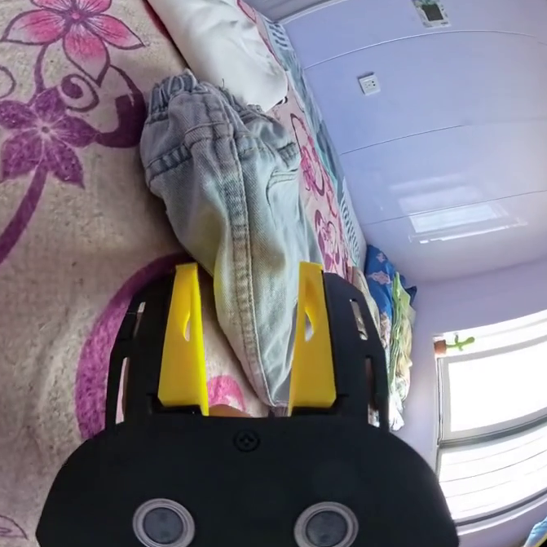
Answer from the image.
Let me know the depth of the spot at pixel (142, 77).
0.151 metres.
Let me know the depth of the spot at pixel (94, 118).
0.111 metres.
Let me know the depth of the spot at pixel (132, 174).
0.146 metres.
Let me know the depth of the spot at pixel (85, 424).
0.090 metres.
Let me know the depth of the spot at pixel (434, 203).
1.538 metres.
